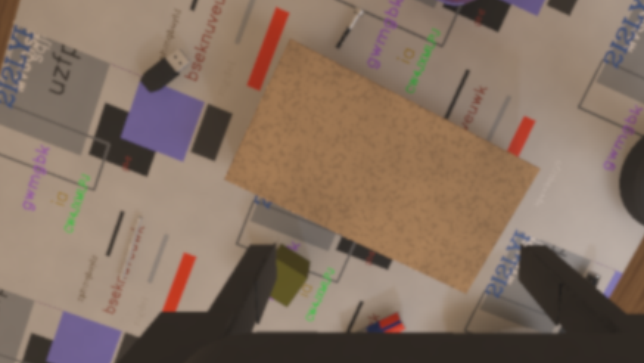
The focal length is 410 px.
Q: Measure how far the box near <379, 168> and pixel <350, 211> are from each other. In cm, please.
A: approximately 3.6 cm
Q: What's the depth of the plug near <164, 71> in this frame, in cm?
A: approximately 29.4 cm
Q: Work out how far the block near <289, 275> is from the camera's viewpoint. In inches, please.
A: approximately 12.1 in
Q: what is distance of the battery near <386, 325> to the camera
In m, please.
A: approximately 0.333 m
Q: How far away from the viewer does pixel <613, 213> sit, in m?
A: approximately 0.315 m
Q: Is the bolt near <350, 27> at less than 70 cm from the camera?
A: yes
